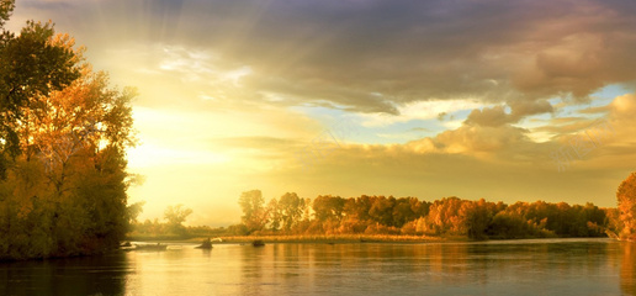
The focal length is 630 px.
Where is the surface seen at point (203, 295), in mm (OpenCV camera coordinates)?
(-5692, 7384, 31767)

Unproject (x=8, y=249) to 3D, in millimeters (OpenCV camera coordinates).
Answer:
(-28844, 9496, 59873)

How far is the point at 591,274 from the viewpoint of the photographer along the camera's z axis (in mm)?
44670

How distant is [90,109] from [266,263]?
2703 cm

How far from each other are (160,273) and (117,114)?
103 ft

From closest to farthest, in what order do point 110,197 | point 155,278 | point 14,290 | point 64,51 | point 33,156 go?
1. point 14,290
2. point 155,278
3. point 64,51
4. point 33,156
5. point 110,197

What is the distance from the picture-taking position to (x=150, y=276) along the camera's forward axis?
43528mm

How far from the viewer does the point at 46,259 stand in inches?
2585

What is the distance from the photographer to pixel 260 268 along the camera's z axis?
5292 cm

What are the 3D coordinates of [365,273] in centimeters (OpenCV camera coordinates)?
(350, 919, 4615)

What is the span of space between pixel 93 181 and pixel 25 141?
34.8 feet

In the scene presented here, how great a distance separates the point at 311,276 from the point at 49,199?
1392 inches

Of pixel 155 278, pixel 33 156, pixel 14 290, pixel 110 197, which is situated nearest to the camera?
pixel 14 290

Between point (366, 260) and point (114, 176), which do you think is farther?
point (114, 176)

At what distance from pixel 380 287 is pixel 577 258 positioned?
41.6 meters

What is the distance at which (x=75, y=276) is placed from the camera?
43468 millimetres

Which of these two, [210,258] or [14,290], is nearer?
[14,290]

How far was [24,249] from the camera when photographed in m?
61.8

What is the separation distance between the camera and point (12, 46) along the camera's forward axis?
51729mm

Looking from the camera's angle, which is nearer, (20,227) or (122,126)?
(20,227)

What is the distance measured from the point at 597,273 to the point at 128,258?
49.4m

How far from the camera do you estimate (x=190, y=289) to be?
34.9 m

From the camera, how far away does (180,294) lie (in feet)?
106
